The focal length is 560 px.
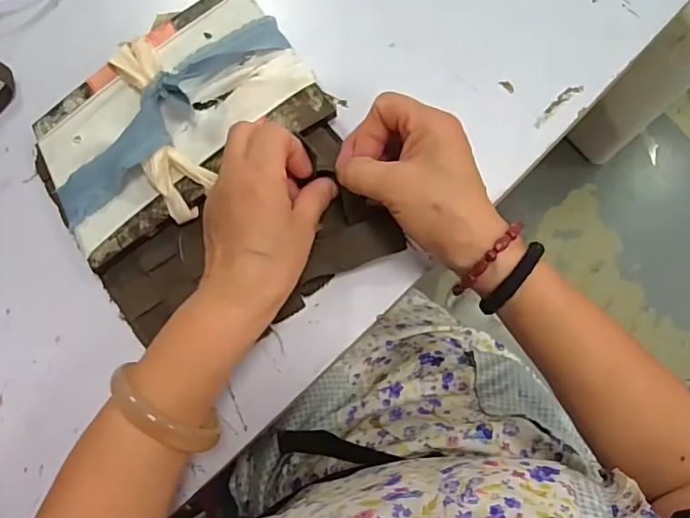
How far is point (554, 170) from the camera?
102.8 cm

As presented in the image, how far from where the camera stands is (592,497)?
253mm

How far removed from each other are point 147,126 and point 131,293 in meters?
0.12

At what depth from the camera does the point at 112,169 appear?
361 millimetres

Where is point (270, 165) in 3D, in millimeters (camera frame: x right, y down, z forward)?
(-40, -52, 305)

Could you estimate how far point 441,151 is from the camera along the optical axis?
0.29 meters

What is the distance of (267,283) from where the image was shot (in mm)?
301

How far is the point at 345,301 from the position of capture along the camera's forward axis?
1.149ft

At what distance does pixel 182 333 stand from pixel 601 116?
825mm

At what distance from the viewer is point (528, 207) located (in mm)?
1054

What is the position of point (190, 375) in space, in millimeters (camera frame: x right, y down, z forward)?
(-83, 62, 288)

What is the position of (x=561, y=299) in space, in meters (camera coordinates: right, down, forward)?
(0.115, 0.018, 0.281)

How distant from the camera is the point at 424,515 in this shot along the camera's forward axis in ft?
0.74

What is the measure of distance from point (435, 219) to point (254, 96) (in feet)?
0.51

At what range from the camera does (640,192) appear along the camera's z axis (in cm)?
106.0

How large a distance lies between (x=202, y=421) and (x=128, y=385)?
0.05m
